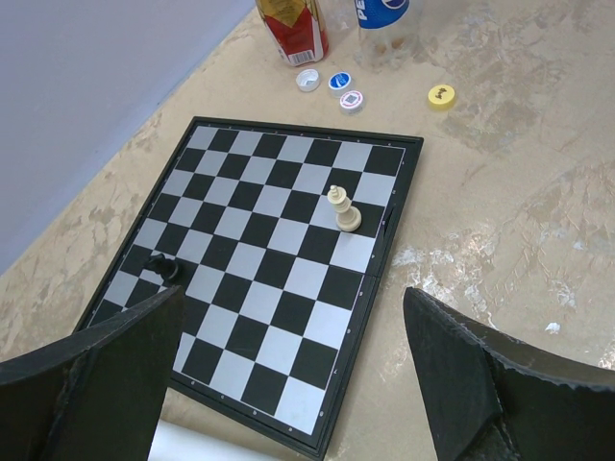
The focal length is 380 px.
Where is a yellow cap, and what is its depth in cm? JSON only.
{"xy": [440, 96], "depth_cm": 42.0}
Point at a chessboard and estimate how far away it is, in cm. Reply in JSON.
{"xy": [281, 285], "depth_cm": 36.5}
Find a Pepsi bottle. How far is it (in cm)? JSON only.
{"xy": [387, 21], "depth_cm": 41.1}
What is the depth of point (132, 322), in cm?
10.4
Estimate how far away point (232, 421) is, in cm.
33.8
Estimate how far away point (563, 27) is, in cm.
42.0
